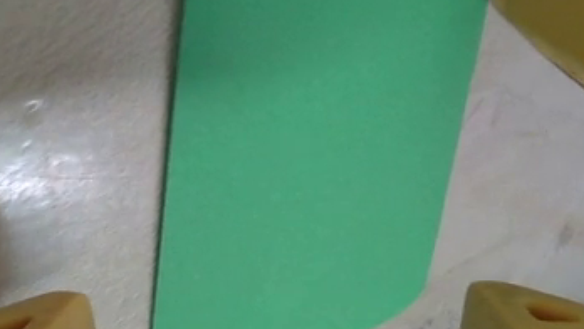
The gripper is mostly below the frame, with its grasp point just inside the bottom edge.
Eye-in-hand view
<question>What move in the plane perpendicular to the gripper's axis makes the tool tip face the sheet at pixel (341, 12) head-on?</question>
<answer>right: 1.4 cm / up: 2.4 cm</answer>
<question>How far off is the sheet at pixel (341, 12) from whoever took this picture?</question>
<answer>13.6 cm</answer>
